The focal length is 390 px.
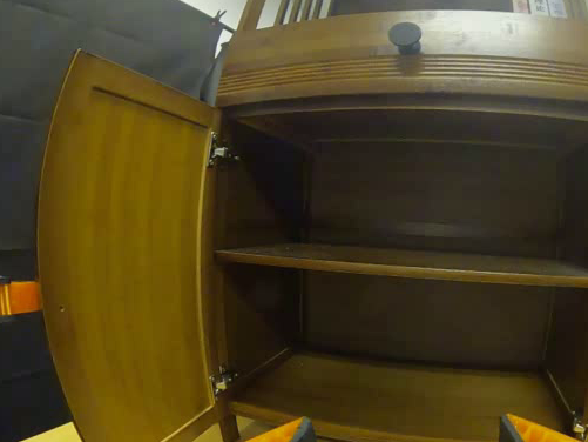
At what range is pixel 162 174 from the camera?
1.456 feet

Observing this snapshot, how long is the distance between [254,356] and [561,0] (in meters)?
1.011

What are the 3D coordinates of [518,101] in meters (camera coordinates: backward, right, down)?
(-0.357, 0.244, -0.165)

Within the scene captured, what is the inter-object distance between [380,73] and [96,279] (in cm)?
40.8

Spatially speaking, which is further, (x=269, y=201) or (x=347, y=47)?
(x=269, y=201)

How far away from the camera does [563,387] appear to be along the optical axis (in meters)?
0.430

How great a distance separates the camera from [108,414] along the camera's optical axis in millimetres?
339

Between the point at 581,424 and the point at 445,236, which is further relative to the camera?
the point at 445,236

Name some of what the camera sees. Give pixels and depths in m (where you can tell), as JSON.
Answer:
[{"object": "wooden shoe cabinet", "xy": [412, 65], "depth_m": 0.399}, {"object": "bare shelf", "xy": [412, 266]}]

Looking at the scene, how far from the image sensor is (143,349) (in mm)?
410

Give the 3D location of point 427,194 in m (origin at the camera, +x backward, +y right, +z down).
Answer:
(-0.719, 0.266, -0.063)

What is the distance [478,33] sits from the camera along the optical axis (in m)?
0.369

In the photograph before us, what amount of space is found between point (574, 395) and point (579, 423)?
0.072m

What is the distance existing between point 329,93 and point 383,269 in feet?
0.822

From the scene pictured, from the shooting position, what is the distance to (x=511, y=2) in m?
0.621

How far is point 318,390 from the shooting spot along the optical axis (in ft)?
1.938

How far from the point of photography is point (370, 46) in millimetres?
424

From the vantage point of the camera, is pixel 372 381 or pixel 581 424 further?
pixel 372 381
